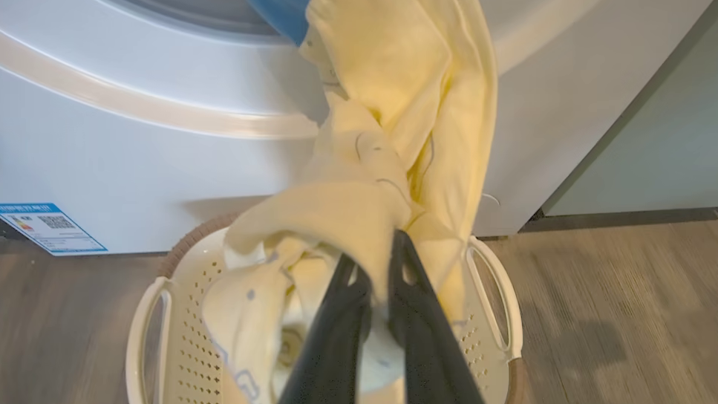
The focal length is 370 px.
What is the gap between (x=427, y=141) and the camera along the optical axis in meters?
0.15

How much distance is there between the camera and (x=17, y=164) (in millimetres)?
312

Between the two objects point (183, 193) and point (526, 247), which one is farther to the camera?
point (526, 247)

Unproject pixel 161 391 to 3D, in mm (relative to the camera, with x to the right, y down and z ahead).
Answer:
(-156, 149, 297)

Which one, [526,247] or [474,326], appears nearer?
[474,326]

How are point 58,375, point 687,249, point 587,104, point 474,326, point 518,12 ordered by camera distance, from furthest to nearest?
point 687,249 → point 58,375 → point 474,326 → point 587,104 → point 518,12

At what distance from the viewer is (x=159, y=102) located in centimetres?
27.6

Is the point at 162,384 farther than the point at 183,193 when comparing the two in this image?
No

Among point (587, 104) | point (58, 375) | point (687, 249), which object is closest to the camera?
point (587, 104)

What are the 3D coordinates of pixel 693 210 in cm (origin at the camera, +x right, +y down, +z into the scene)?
(54.9, 1.5, 54.8)

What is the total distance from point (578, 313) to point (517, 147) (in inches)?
11.28

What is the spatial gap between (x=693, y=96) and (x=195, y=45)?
0.40 metres

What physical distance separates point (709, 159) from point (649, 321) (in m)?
0.23

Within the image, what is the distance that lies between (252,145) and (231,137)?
0.02 m

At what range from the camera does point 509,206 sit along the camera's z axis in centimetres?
42.2

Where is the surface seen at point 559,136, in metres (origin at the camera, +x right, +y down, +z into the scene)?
(0.183, -0.060, 0.317)

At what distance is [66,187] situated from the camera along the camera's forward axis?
34.6cm

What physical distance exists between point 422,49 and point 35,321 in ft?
1.86

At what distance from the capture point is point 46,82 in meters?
0.24

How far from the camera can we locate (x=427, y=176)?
14.4cm

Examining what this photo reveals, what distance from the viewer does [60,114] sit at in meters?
0.27

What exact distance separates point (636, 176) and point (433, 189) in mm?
374

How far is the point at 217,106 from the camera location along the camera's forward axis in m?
0.29
